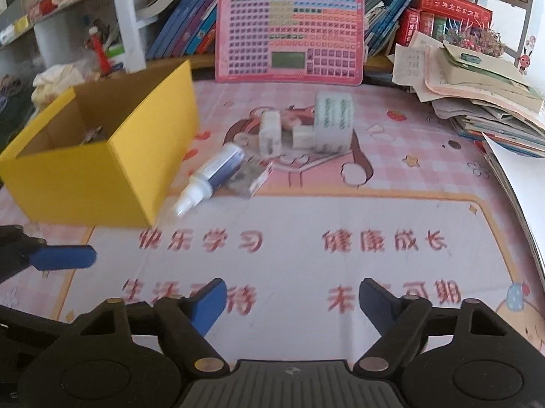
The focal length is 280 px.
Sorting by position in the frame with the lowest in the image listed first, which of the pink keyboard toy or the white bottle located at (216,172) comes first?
The white bottle

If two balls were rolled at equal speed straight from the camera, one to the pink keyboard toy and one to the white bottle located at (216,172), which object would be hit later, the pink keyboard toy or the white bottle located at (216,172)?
The pink keyboard toy

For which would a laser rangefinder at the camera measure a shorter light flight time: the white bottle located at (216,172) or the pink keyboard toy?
The white bottle

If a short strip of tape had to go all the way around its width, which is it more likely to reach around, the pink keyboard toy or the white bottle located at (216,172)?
The white bottle

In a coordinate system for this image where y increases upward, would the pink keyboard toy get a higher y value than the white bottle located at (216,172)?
Yes

